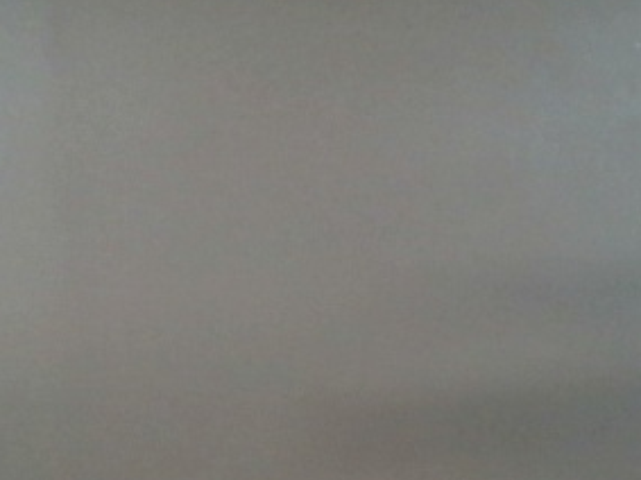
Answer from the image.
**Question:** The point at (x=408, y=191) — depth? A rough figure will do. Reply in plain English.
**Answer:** Looking through the camera, the point at (x=408, y=191) is about 54 cm away.

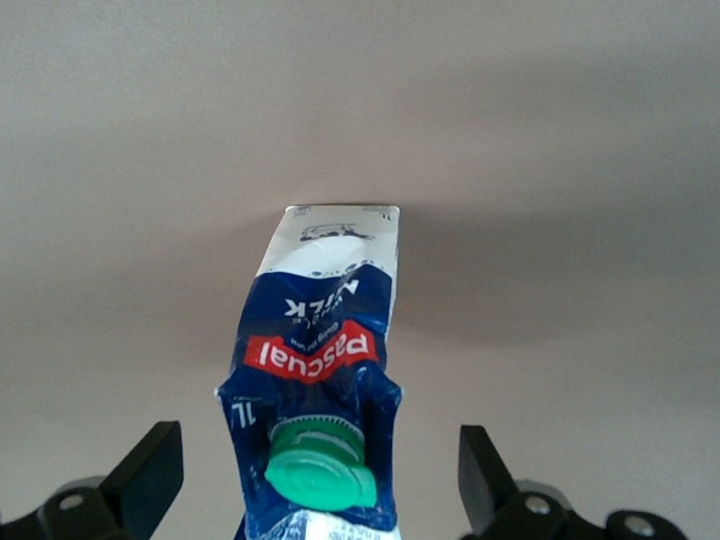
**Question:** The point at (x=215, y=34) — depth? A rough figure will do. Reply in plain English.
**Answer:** Looking through the camera, the point at (x=215, y=34) is about 27 cm away.

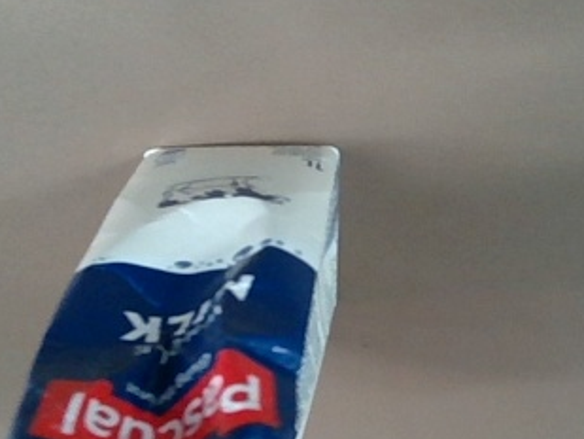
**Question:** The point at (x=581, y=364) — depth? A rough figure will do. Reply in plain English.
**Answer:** Looking through the camera, the point at (x=581, y=364) is about 31 cm away.

